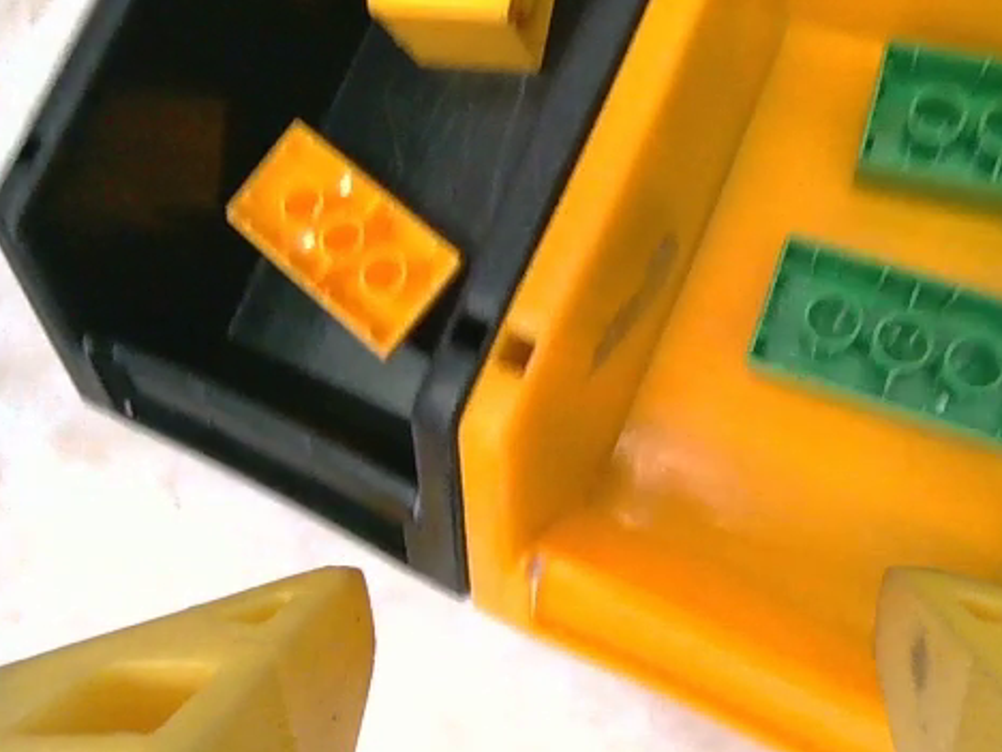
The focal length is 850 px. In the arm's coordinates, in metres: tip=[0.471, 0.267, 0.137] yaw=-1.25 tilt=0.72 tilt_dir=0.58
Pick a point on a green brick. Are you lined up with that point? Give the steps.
Green brick: at (945, 356)
Where the gripper would land if lowered straight down: (727, 549)
Gap right in the image ≈ 0.052 m
Gap up in the image ≈ 0.042 m
Image right, in the arm's axes = (cos(yaw), sin(yaw)) = (cos(-1.25), sin(-1.25)) = (0.315, -0.949)
Image up, in the arm's axes = (-sin(yaw), cos(yaw)) = (0.949, 0.315)
Move = gap right × image right + gap up × image up = 0.052 × (0.315, -0.949) + 0.042 × (0.949, 0.315) = (0.056, -0.036) m
Target = tip + move = (0.471, 0.267) + (0.056, -0.036) = (0.527, 0.231) m
Length of the move = √(0.056² + (-0.036)²) = 0.067 m
Lined up (within 0.02 m)? 0.067 ≥ 0.02, so no
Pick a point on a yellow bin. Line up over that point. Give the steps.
Yellow bin: at (688, 517)
Where the gripper would land if lowered straight down: (727, 549)
Gap right in the image ≈ -0.009 m
Gap up in the image ≈ 0.007 m
Image right, in the arm's axes = (cos(yaw), sin(yaw)) = (cos(-1.25), sin(-1.25)) = (0.315, -0.949)
Image up, in the arm's axes = (-sin(yaw), cos(yaw)) = (0.949, 0.315)
Move = gap right × image right + gap up × image up = -0.009 × (0.315, -0.949) + 0.007 × (0.949, 0.315) = (0.004, 0.011) m
Target = tip + move = (0.471, 0.267) + (0.004, 0.011) = (0.475, 0.278) m
Length of the move = √(0.004² + 0.011²) = 0.012 m
Lined up before moving (within 0.02 m)? 0.012 < 0.02, so yes
